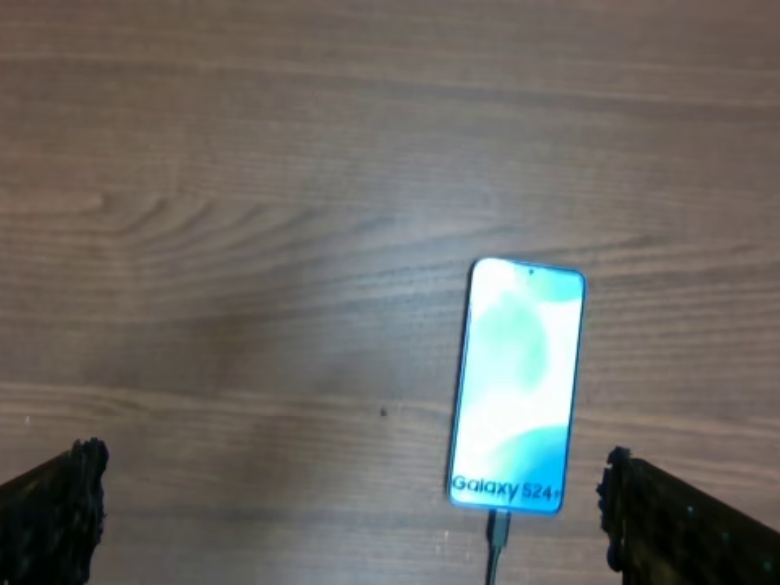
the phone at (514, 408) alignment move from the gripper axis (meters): 0.099 right, 0.141 down
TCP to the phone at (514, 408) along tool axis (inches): 7.8
